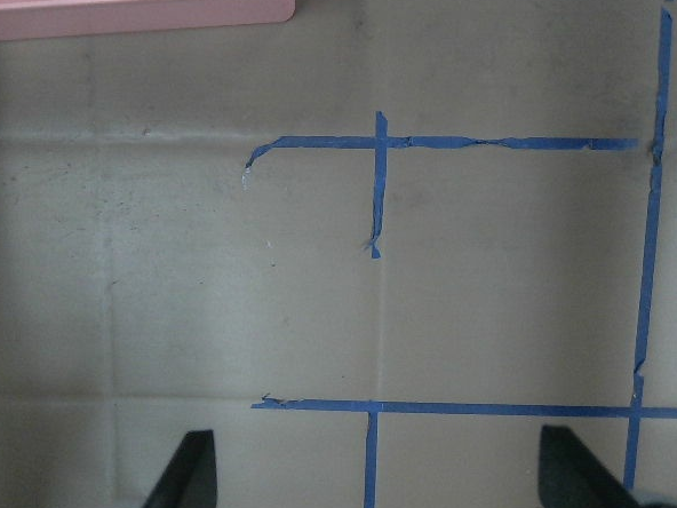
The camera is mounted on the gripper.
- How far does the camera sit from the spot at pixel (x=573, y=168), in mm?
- Approximately 455 mm
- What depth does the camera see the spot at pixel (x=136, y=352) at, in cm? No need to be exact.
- Approximately 48 cm
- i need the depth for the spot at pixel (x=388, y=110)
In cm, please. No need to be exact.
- Approximately 45 cm
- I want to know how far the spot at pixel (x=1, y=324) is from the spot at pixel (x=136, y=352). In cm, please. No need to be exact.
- Approximately 13 cm
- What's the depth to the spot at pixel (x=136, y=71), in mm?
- Approximately 451 mm
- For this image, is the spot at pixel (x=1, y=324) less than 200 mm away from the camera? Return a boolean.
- False
